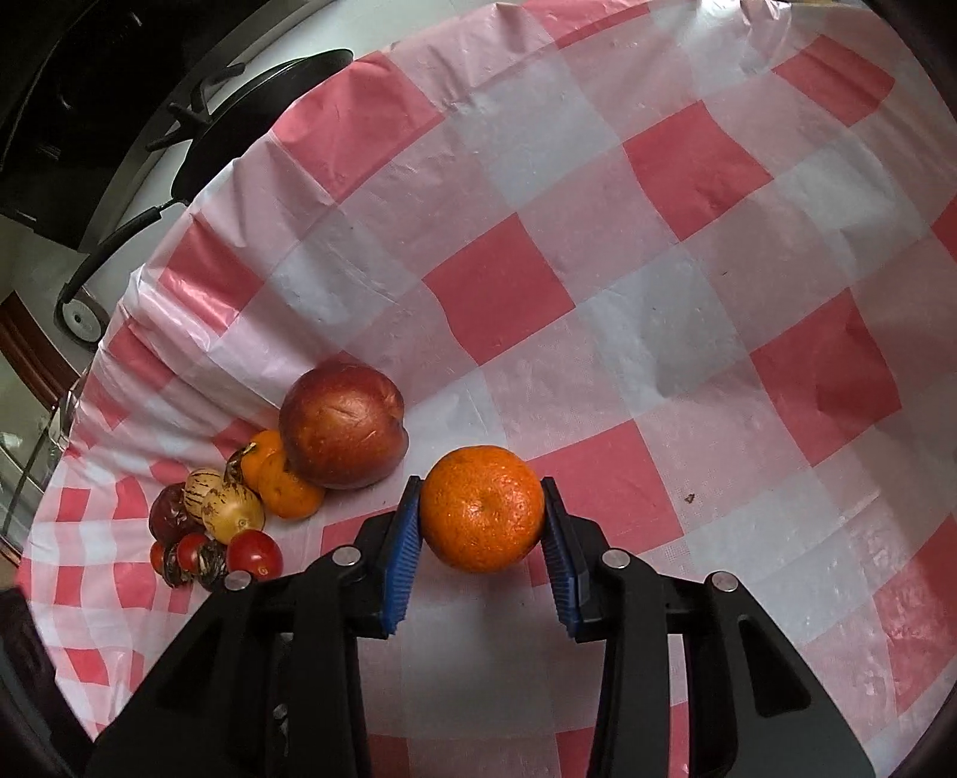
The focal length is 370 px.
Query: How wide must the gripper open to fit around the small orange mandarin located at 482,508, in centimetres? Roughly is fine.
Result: 4 cm
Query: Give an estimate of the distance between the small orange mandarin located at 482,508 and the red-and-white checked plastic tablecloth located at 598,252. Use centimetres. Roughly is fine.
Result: 11 cm
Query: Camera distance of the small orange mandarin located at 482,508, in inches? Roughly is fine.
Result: 4 in
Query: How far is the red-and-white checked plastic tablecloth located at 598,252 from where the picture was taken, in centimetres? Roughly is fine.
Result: 14 cm
